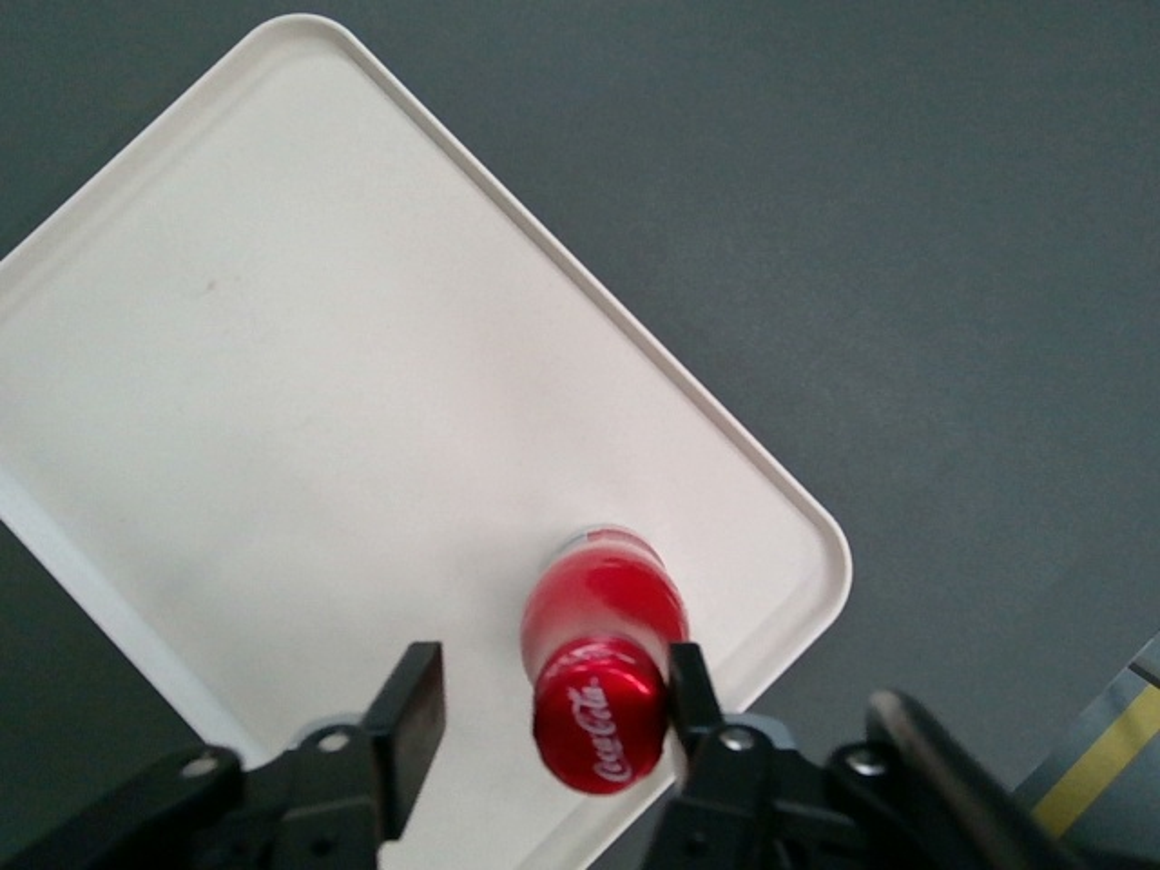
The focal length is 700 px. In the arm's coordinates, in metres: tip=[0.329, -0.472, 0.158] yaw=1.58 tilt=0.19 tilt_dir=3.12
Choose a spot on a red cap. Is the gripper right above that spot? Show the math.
Red cap: pixel (600, 713)
Going straight down, the gripper lands at: (544, 675)
Offset right in the picture ≈ 0.013 m
Offset up in the picture ≈ -0.002 m
Picture right, in the arm's axes = (cos(yaw), sin(yaw)) = (cos(1.58), sin(1.58)) = (-0.009, 1.000)
Picture up, in the arm's axes = (-sin(yaw), cos(yaw)) = (-1.000, -0.009)
Move = offset right × picture right + offset up × picture up = 0.013 × (-0.009, 1.000) + (-0.002) × (-1.000, -0.009) = (0.002, 0.013) m
New position = tip + move = (0.329, -0.472) + (0.002, 0.013) = (0.331, -0.459) m
Length of the move = √(0.002² + 0.013²) = 0.013 m
Lined up (within 0.02 m)? 0.013 < 0.02, so yes
